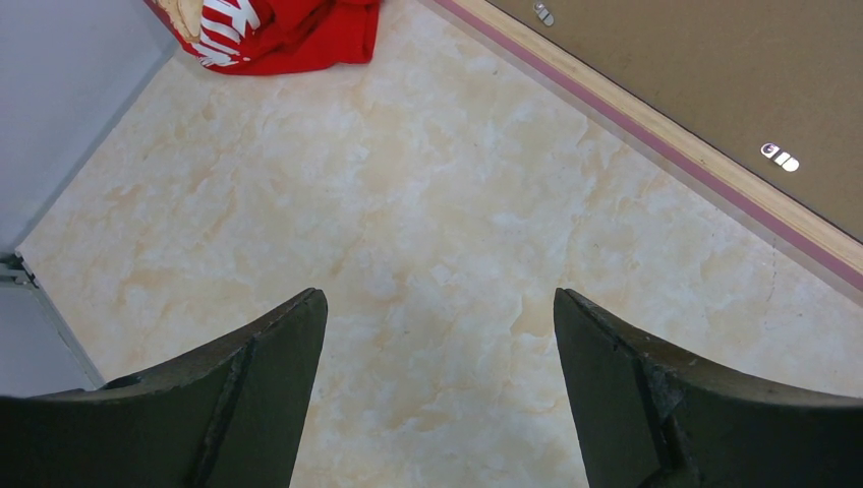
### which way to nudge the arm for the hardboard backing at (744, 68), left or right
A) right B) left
A) right

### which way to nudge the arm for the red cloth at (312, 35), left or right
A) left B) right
A) left

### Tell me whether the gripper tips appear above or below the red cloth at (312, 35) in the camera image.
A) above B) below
B) below

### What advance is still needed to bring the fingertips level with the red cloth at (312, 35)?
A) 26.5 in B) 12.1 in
B) 12.1 in

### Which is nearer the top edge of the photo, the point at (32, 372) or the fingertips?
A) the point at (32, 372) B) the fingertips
B) the fingertips

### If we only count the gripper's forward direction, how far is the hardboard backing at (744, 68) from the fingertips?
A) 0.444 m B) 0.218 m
B) 0.218 m

